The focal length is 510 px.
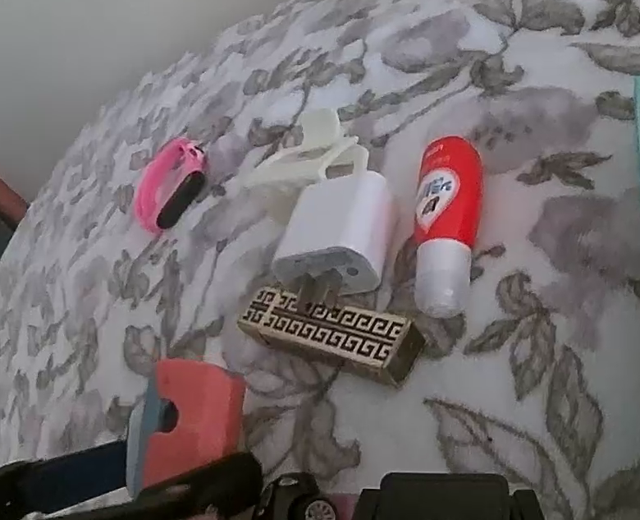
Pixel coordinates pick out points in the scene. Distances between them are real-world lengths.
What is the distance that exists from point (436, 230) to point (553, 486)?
0.306 ft

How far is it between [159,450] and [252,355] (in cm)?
6.7

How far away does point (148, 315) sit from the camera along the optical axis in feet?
0.956

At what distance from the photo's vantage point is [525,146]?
19.7 centimetres

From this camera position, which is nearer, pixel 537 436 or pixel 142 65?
pixel 537 436

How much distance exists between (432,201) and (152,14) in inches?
25.59

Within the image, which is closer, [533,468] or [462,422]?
[533,468]

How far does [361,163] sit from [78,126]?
93.4cm

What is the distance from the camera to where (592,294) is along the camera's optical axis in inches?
5.67

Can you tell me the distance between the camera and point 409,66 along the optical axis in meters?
0.280

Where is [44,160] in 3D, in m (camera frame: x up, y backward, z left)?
(0.288, -1.160, 0.721)

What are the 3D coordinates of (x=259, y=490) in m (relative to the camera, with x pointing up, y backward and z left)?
(-0.072, -0.151, 0.022)

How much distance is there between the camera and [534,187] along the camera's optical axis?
0.182m

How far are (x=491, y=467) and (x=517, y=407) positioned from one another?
0.020m

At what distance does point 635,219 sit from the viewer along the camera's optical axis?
149 millimetres

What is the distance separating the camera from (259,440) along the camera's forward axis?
0.188 meters

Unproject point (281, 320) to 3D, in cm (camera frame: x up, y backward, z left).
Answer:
(-2.3, -19.6, 1.5)

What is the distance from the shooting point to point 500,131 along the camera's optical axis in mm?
210

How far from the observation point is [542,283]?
6.18 inches

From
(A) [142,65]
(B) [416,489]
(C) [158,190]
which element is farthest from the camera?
(A) [142,65]

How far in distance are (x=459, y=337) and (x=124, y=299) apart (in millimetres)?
240

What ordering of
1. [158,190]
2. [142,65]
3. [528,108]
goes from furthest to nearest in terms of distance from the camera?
1. [142,65]
2. [158,190]
3. [528,108]
